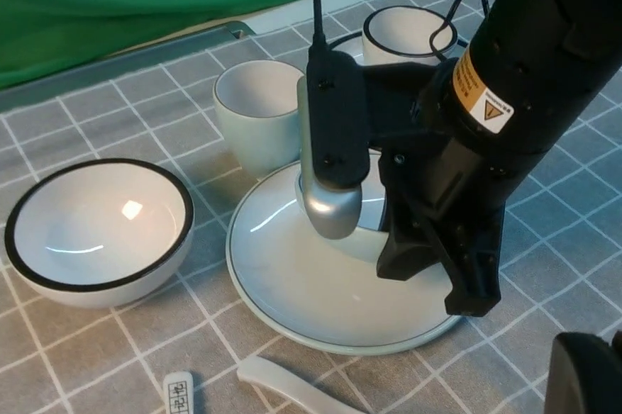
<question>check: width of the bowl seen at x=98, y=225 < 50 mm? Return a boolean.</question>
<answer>false</answer>
